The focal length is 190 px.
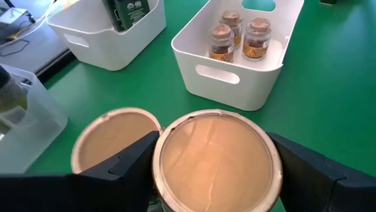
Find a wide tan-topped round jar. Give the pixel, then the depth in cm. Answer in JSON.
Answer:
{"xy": [214, 153], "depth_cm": 8.6}

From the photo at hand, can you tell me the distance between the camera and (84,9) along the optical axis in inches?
15.06

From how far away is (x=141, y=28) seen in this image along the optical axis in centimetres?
35.6

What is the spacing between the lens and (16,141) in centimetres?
23.0

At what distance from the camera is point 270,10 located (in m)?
0.44

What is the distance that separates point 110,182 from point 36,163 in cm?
27.5

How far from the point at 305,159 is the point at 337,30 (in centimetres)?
41.4

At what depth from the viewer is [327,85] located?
28.2 cm

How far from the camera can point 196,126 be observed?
9.4 cm

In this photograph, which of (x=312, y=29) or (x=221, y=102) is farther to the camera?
(x=312, y=29)

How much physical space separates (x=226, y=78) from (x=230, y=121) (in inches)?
8.76

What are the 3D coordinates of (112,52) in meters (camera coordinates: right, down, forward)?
(-0.131, -0.095, 0.325)

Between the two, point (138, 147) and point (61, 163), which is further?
point (61, 163)

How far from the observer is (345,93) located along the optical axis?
0.27m

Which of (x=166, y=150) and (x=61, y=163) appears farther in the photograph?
(x=61, y=163)

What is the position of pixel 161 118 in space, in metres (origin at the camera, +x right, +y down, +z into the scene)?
(-0.040, 0.015, 0.276)

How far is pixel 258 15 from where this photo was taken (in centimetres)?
33.9

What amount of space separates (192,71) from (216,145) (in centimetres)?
17.4
